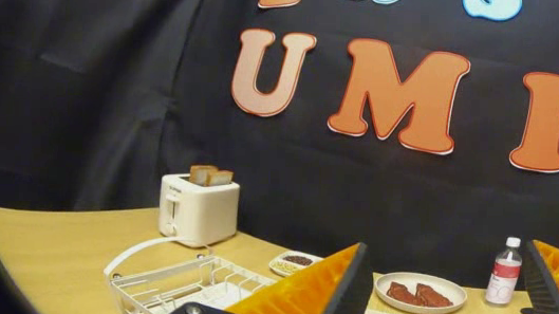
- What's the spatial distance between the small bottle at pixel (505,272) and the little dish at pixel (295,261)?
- ~441 mm
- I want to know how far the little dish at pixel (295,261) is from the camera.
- ~754 mm
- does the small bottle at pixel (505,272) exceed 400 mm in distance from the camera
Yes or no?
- Yes
